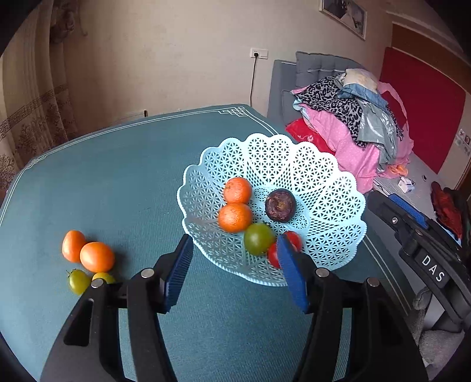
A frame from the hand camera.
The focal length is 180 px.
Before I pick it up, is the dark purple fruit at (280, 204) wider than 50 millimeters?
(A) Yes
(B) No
(B)
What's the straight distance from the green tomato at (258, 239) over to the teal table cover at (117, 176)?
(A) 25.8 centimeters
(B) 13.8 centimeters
(A)
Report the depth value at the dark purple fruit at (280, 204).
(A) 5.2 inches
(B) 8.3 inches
(B)
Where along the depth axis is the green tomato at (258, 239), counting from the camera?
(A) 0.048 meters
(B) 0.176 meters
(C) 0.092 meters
(B)
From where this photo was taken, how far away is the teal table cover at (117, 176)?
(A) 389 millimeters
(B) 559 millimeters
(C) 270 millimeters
(C)
